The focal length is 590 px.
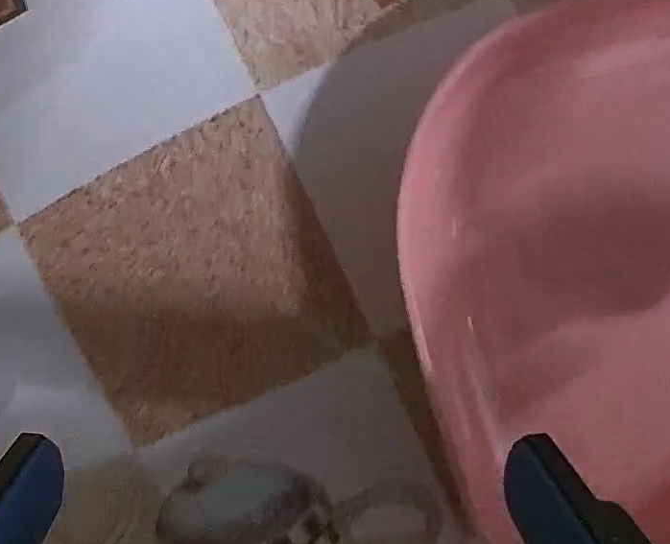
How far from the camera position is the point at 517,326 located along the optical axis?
6.14 inches

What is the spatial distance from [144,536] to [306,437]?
57 millimetres

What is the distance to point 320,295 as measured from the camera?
5.71 inches

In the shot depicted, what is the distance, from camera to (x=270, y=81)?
13.5 cm

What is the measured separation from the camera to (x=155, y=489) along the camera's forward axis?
0.150 metres

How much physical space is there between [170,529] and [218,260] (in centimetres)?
7.9

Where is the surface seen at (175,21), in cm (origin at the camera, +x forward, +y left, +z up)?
(13.1, 3.8, 6.1)

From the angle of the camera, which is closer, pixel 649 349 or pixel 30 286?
pixel 30 286

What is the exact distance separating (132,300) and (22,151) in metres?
0.048

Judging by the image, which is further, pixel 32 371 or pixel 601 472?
pixel 601 472

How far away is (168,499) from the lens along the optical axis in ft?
0.494

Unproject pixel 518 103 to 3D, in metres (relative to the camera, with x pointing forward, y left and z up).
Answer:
(0.146, -0.049, 0.044)

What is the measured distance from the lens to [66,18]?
0.417ft

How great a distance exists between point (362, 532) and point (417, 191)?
9.7 centimetres

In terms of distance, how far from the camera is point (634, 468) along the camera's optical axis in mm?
166

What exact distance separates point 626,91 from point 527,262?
58mm

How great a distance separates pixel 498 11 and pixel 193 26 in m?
0.077

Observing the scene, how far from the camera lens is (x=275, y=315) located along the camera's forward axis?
145mm

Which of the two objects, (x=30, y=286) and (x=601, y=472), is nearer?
(x=30, y=286)

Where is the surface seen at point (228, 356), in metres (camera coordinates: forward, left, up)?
(0.146, 0.027, -0.021)

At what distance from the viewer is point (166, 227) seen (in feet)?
0.456
